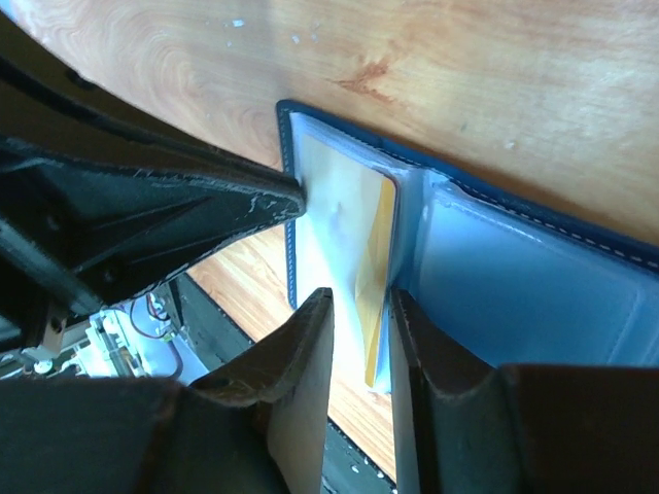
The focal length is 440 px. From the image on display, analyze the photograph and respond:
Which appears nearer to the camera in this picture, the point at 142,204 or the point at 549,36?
the point at 549,36

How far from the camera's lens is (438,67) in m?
0.111

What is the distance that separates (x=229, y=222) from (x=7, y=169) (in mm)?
66

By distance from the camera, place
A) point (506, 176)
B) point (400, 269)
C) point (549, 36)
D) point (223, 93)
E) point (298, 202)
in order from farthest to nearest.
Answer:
point (223, 93) → point (298, 202) → point (400, 269) → point (506, 176) → point (549, 36)

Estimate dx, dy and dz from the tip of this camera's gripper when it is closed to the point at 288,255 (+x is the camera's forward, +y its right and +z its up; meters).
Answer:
(0.057, -0.023, 0.013)

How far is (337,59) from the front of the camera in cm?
13.9

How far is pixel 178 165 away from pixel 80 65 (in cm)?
33.2

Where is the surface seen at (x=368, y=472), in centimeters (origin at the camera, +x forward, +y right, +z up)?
(25.2, 2.2, -13.0)

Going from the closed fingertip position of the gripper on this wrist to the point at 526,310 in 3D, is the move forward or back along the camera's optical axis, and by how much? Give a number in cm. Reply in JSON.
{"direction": "back", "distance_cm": 4.3}

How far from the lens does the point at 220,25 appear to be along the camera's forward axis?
18.6 centimetres

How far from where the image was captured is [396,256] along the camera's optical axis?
13.2 cm

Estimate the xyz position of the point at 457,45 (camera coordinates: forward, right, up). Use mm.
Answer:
(104, 31, 49)

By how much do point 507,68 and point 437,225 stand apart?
0.143 feet

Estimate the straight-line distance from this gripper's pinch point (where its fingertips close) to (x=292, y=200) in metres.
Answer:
0.042

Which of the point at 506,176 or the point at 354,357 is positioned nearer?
the point at 506,176

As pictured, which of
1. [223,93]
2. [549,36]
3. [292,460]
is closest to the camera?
[292,460]

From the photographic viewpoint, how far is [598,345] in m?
0.094

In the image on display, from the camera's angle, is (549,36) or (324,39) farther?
(324,39)

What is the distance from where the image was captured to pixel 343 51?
136 millimetres

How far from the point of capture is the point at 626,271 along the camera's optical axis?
0.085m

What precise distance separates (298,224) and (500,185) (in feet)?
0.312

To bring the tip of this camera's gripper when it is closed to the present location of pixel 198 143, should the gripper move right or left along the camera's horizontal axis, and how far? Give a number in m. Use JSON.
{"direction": "left", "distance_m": 0.048}

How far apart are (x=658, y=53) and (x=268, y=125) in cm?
14.3

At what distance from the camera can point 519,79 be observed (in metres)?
0.096

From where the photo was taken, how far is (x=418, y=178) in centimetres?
12.2

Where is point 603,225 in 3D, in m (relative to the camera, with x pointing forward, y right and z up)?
(0.093, 0.061, 0.005)

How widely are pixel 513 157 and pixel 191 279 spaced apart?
0.330 metres
